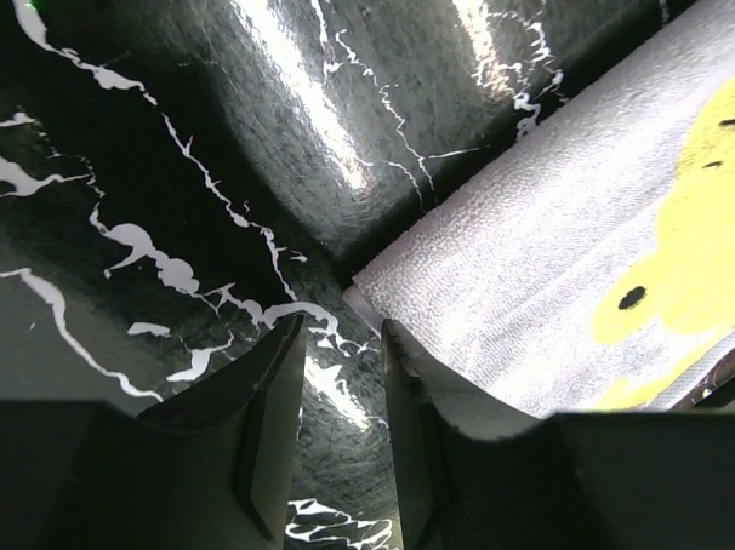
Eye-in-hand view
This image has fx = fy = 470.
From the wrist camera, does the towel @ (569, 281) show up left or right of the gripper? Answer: right
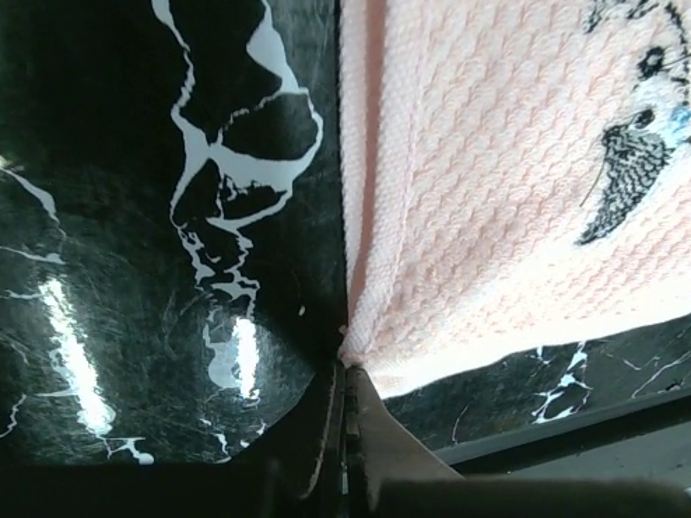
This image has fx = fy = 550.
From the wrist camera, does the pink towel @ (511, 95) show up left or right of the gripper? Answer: right
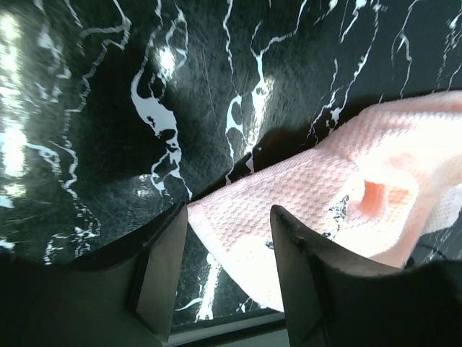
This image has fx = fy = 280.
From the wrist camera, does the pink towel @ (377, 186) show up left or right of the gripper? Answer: right
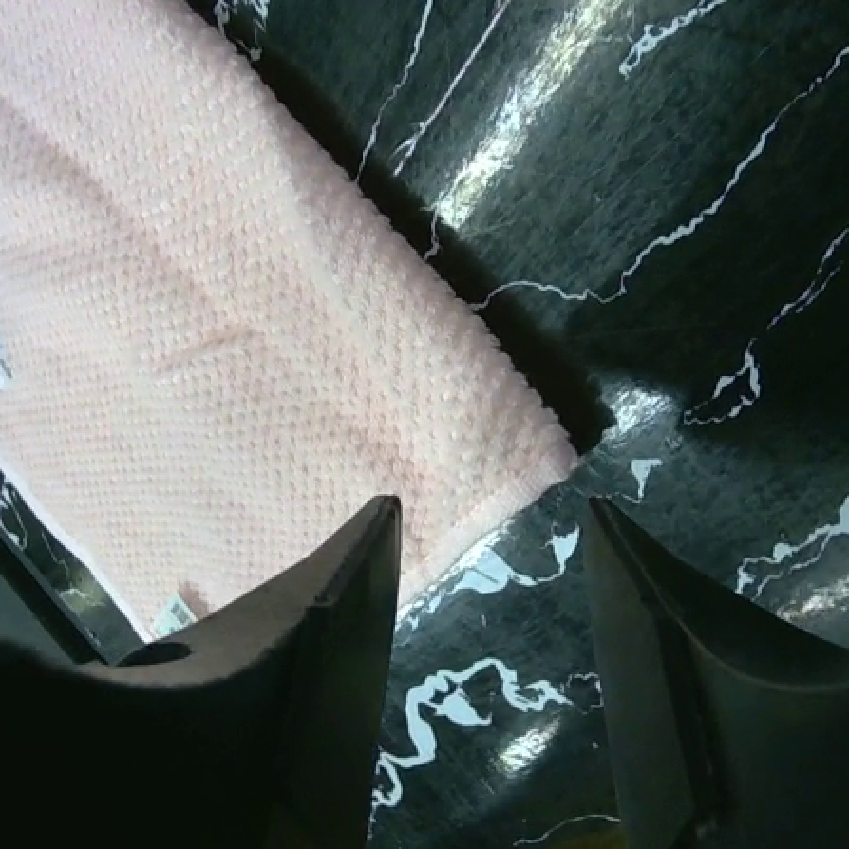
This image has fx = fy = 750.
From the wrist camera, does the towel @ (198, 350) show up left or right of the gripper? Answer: left
